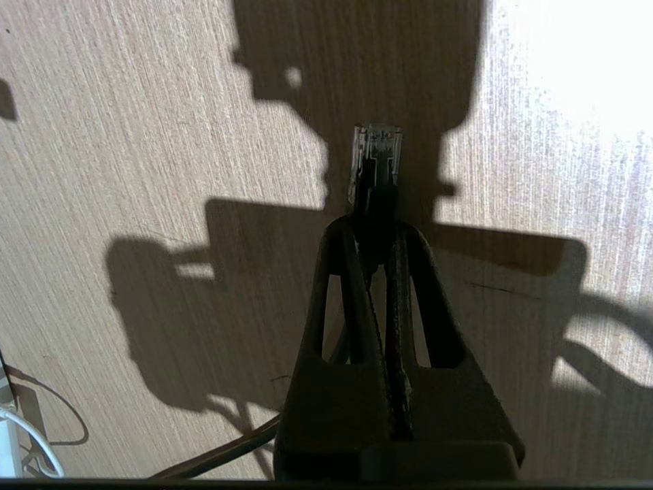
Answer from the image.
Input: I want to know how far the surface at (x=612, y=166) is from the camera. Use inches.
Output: The camera is 4.1 inches from the surface at (x=612, y=166).
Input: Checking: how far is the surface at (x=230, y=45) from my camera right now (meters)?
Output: Depth: 0.122 meters.
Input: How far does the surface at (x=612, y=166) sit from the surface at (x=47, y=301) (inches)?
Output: Looks like 8.8 inches.
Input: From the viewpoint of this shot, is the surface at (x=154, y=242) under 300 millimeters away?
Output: Yes
